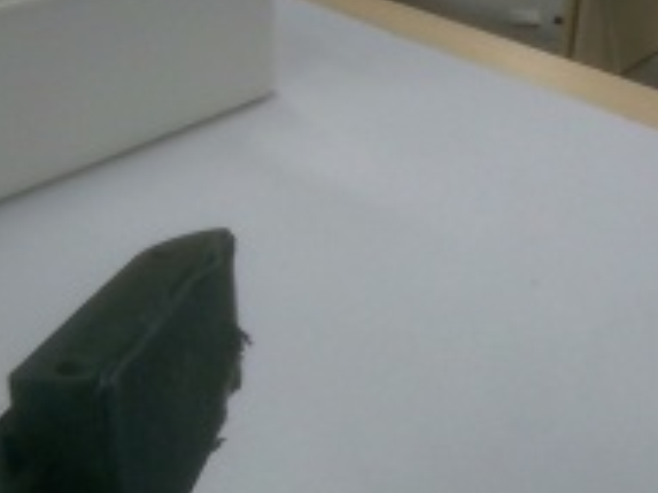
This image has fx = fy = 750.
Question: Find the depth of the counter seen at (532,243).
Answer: 342mm

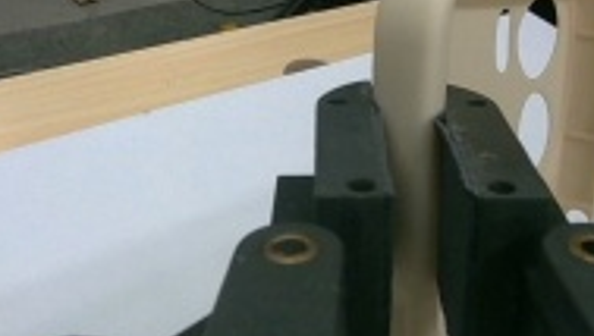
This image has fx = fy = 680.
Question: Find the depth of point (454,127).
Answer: 92mm

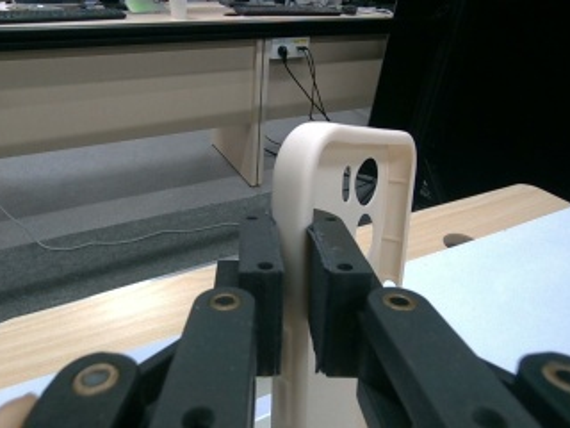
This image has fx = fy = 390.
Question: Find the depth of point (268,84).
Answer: 1597mm

